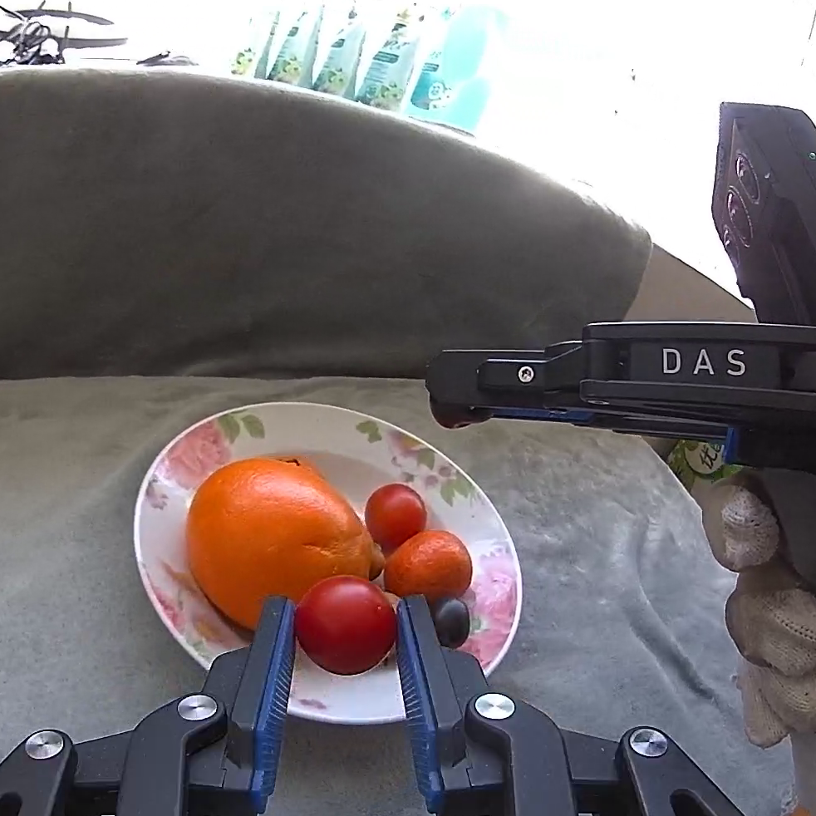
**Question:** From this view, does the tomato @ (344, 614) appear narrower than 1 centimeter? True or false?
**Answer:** false

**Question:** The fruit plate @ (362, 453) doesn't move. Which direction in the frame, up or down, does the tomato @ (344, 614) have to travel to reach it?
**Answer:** up

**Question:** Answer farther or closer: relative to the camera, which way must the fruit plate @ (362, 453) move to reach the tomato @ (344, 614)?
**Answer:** closer

